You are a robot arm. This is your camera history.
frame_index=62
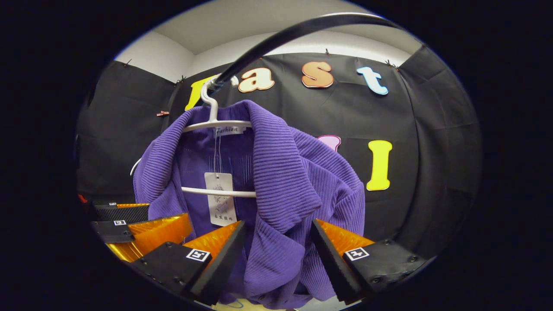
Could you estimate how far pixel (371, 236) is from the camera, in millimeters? 489
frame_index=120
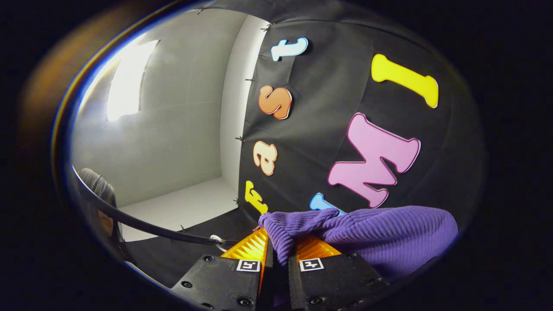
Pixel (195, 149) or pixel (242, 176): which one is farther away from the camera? pixel (195, 149)
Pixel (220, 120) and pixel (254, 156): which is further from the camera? pixel (220, 120)
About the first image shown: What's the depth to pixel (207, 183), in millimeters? 157
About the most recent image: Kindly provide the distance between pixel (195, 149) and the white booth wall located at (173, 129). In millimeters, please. 617
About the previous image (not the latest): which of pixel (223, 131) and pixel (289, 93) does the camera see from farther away pixel (289, 93)
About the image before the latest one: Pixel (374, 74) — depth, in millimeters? 608
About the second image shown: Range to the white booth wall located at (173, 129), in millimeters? 1688
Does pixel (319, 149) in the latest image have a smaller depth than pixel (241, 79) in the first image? yes
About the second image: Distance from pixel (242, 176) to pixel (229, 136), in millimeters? 1203
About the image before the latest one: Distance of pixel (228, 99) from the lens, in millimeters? 727
